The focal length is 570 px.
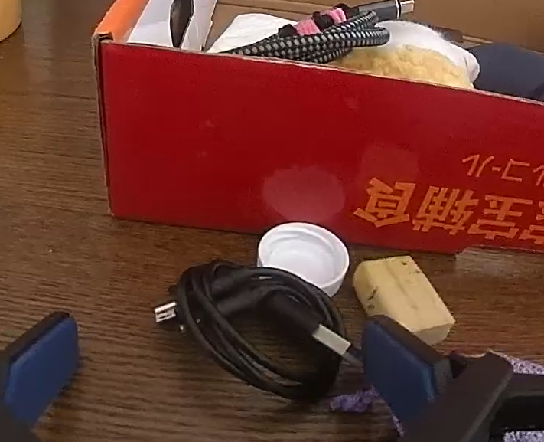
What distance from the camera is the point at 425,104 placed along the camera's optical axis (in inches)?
6.43

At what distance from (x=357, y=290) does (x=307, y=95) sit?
0.067 meters

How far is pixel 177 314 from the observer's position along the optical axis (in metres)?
0.163

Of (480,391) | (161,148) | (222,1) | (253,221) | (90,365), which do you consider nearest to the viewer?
(480,391)

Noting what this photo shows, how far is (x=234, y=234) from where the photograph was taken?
20.6 cm

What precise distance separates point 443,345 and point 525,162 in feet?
0.216

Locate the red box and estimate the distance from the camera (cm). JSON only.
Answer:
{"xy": [379, 163], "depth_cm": 18.0}

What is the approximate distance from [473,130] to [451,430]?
0.115 meters

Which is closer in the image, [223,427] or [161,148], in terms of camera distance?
[223,427]

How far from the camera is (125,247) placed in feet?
0.640

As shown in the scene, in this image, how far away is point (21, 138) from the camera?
0.771 ft

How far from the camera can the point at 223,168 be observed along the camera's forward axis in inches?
7.26

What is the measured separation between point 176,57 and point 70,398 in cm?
10.2

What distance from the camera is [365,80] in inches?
6.26

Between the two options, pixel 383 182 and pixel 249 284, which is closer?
pixel 249 284

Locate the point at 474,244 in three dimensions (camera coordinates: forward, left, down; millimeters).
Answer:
(205, -76, 9)

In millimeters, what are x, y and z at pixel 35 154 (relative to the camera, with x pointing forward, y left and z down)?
(228, 100, -28)

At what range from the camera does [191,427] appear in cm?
14.9

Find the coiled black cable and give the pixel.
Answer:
(256, 324)
